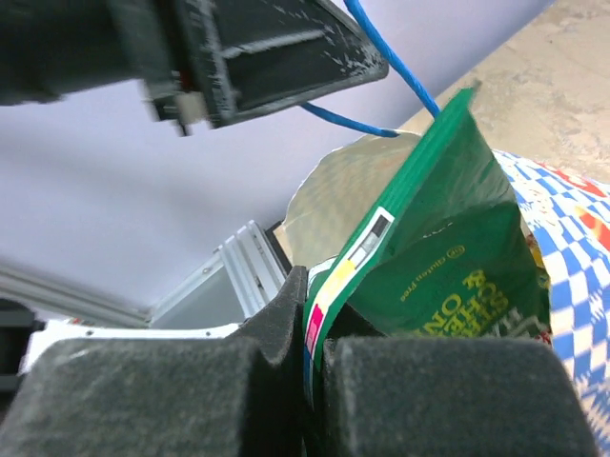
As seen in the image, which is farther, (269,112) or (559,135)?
(559,135)

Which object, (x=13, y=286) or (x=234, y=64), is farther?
(x=13, y=286)

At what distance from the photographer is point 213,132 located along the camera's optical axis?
545 mm

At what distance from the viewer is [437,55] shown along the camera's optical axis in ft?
2.003

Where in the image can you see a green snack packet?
(448, 257)

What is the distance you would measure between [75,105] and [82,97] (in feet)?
0.041

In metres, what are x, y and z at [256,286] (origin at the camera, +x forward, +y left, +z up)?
(0.633, 0.092, -0.089)

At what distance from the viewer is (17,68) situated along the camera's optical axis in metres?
0.116

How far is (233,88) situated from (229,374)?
0.121 metres

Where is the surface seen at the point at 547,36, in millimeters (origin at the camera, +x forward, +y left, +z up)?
(581, -371, 310)

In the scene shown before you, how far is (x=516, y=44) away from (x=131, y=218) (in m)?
0.677

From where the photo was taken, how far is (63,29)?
114mm

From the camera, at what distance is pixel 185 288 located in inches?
28.01

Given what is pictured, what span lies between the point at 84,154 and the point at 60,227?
4.96 inches

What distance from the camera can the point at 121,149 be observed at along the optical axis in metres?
0.500

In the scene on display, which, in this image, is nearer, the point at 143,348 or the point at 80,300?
the point at 143,348

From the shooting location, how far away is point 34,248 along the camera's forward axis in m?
0.539

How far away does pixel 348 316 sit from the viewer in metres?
0.092
